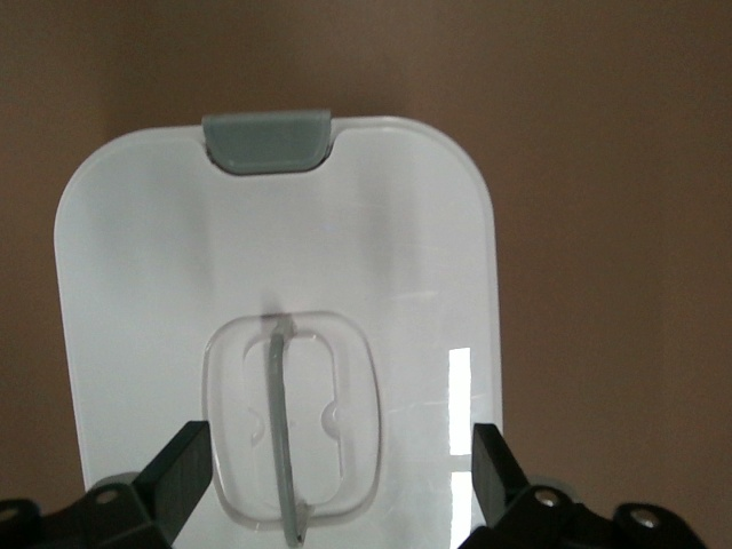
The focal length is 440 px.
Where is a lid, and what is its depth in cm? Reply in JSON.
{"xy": [309, 311], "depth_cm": 24.0}
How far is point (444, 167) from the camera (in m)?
0.234
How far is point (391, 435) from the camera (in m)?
0.252
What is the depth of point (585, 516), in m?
0.103
